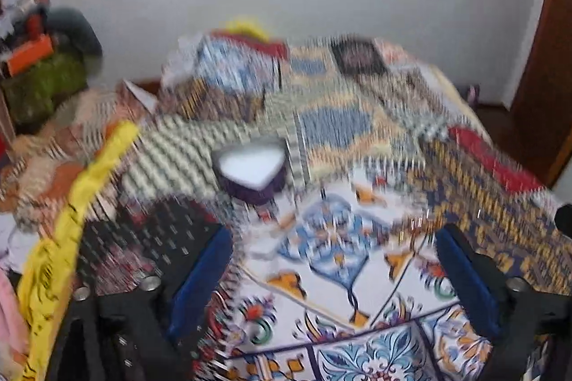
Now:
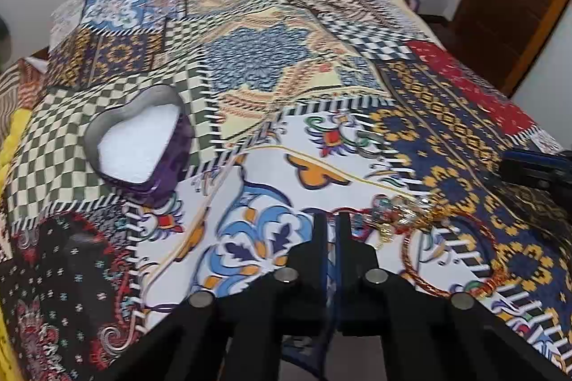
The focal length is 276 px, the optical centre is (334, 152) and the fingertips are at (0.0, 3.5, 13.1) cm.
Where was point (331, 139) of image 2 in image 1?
[380, 181]
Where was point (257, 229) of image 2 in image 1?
[329, 217]
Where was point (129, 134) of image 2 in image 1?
[243, 160]
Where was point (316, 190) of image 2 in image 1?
[367, 205]
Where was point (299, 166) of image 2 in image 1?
[358, 192]
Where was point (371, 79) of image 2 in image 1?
[413, 149]
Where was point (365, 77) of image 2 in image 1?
[409, 147]
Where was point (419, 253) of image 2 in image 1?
[422, 244]
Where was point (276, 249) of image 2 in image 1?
[338, 227]
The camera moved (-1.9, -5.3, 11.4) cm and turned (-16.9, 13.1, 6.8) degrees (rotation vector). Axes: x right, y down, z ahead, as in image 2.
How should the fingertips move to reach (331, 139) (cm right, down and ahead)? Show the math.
In image 1: (380, 181)
Lens distortion: small
With the camera's turn undone = (380, 181) rotated by (16.9, -13.1, -6.8) degrees = (315, 97)
Disparity in y = 97 - 139 = -42 px
Pixels from centre = 97 - 152 = -55 px
Depth = (focal length · move down - pixels from centre · move ahead) / disparity = (276 · (-5.3) - (-55) · 11.4) / (-42) = (-1462.8 - (-627)) / (-42) = -835.8 / (-42) = 19.9 cm
Right of the camera = (x - centre x) · depth / focal length = (331 - 334) · 19.9 / 276 = -0.2 cm
Down from the camera = (y - centre y) · depth / focal length = (139 - 152) · 19.9 / 276 = -0.9 cm
From the fingertips = (right, down, depth) - fingertips = (-0.2, -0.9, 19.9) - (0.0, 3.5, 13.1) = (-0.2, -4.4, 6.8) cm
Would closing now pinch that exact spot? no
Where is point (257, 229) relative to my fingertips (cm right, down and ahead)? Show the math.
In image 1: (329, 217)
Lens distortion: small
With the camera's turn undone = (329, 217) rotated by (16.9, -13.1, -6.8) degrees = (268, 139)
Disparity in y = 139 - 229 = -90 px
Pixels from centre = 139 - 152 = -13 px
Depth = (focal length · move down - pixels from centre · move ahead) / disparity = (276 · (-5.3) - (-13) · 11.4) / (-90) = (-1462.8 - (-148.2)) / (-90) = -1314.6 / (-90) = 14.6 cm
Right of the camera ≈ -4.3 cm
Down from the camera ≈ 4.3 cm
From the fingertips = (right, down, depth) - fingertips = (-4.3, 4.3, 14.6) - (0.0, 3.5, 13.1) = (-4.3, 0.8, 1.5) cm
Would closing now pinch that exact spot? maybe
